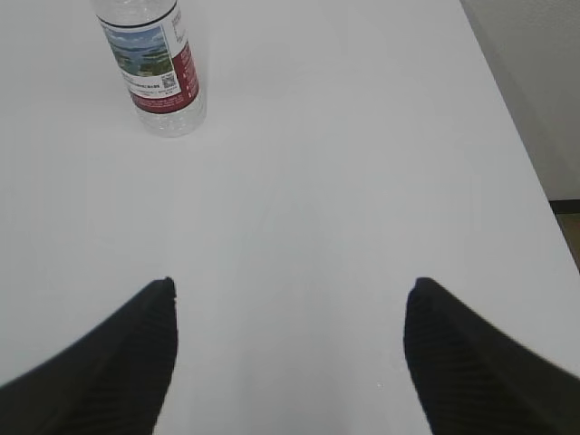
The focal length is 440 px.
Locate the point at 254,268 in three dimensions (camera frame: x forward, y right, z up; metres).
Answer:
(0.353, -0.030, -0.054)

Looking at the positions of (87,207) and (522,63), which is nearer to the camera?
(87,207)

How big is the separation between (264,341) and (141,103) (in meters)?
0.227

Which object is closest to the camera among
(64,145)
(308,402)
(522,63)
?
(308,402)

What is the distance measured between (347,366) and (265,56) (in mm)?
331

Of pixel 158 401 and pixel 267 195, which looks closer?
pixel 158 401

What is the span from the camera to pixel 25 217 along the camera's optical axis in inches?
14.84

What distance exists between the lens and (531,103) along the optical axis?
820mm

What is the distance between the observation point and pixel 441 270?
1.156 ft

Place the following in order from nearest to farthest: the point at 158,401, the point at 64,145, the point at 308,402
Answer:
1. the point at 158,401
2. the point at 308,402
3. the point at 64,145

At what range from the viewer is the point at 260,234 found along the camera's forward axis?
1.213 feet

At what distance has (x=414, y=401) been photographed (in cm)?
30.0

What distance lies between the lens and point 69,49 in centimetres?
48.7

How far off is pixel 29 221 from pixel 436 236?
339 mm

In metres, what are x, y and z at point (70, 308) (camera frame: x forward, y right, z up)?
(0.335, -0.166, -0.081)

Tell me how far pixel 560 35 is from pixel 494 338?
2.512ft

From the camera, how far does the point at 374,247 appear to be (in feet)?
1.192

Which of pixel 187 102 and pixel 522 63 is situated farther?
pixel 522 63

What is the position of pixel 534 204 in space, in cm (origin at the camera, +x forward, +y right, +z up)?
(38.6, 20.8, -0.3)

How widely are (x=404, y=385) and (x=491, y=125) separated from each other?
0.264 m

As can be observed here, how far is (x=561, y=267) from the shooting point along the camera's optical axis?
1.162 feet

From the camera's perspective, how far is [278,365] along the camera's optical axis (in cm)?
31.2

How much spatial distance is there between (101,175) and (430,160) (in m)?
0.298
